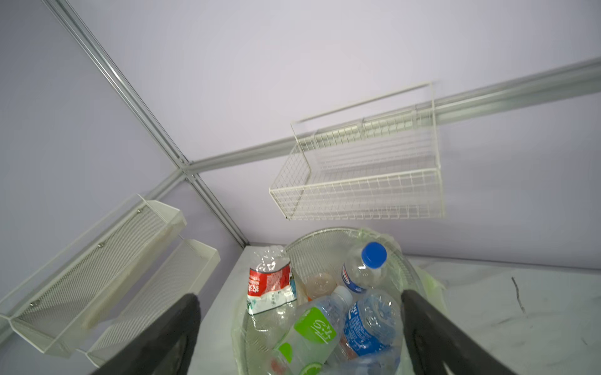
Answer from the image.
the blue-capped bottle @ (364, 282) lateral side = Right
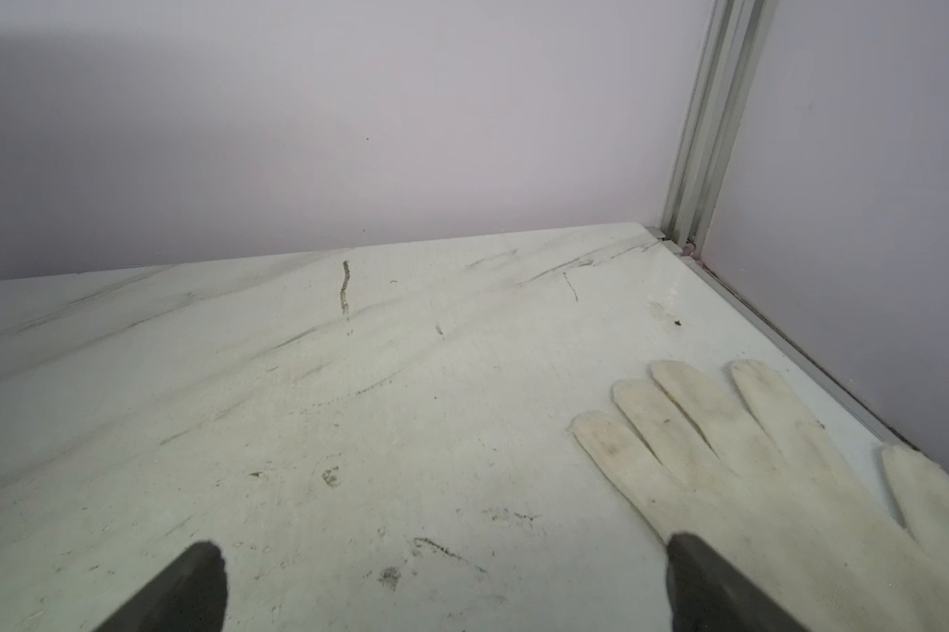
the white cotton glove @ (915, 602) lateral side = Right
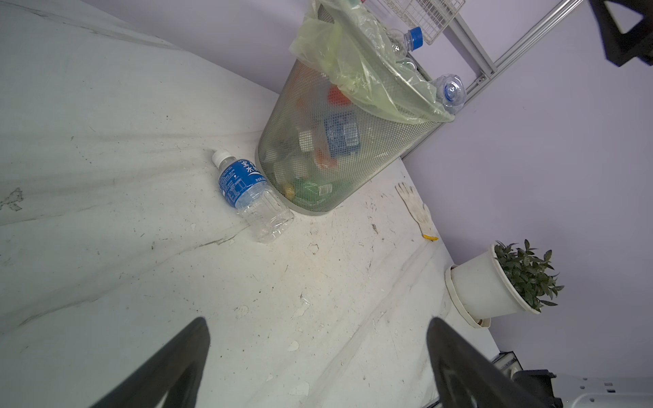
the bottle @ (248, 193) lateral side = Left
